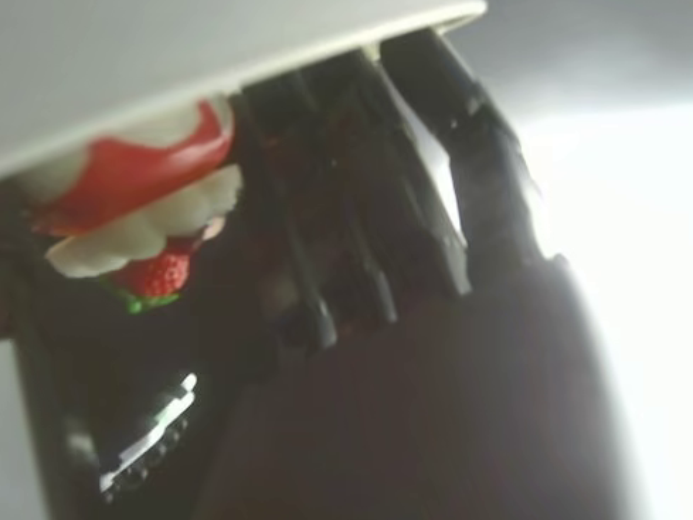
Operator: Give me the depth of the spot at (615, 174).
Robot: 27.7 centimeters.
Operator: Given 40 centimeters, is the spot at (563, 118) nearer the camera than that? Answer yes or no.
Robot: Yes.
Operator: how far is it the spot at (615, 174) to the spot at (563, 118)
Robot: 4.7 centimeters.
